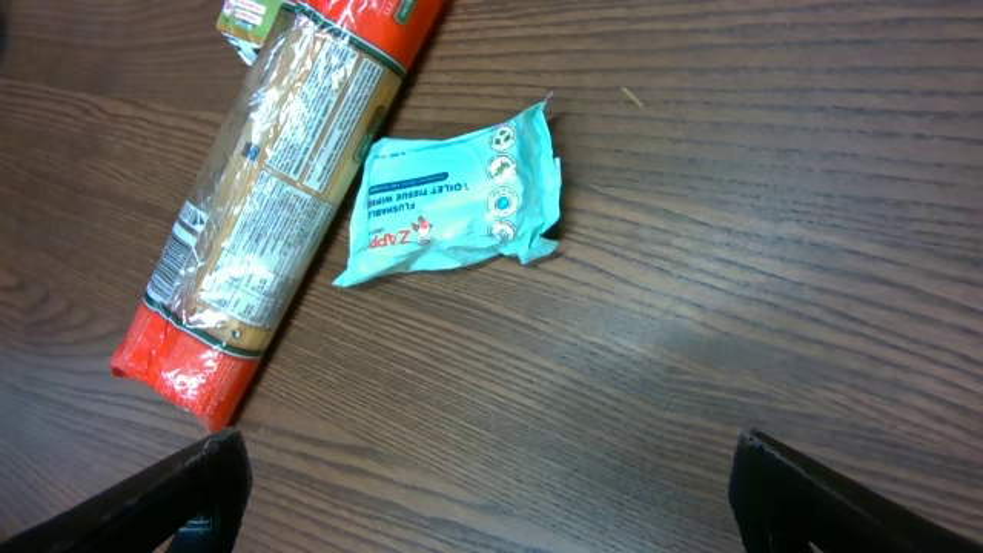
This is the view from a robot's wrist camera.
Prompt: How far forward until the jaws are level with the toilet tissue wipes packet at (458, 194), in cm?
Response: Roughly 15.2 centimetres.

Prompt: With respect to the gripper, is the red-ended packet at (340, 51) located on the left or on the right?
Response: Left.

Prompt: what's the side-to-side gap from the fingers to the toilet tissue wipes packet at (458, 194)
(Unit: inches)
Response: Left 0.6 inches.

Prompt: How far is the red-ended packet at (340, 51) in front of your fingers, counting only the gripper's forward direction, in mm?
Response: Roughly 206 millimetres.

